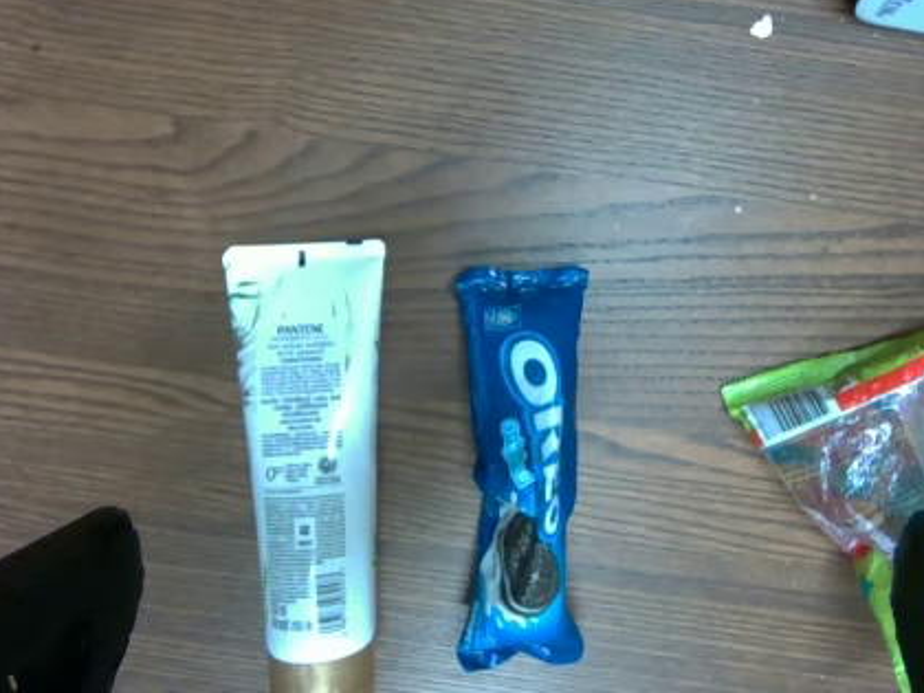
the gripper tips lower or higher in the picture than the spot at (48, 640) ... higher
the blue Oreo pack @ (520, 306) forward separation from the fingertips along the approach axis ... 0.223 m
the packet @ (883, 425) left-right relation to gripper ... right
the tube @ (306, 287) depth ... 0.338 m
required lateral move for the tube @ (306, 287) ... left
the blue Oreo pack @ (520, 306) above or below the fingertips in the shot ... above
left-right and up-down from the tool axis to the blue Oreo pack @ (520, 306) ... 0.005 m to the right / 0.075 m down
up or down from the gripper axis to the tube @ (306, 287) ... down
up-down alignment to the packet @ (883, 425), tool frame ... 0.134 m down
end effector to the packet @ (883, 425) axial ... 0.213 m
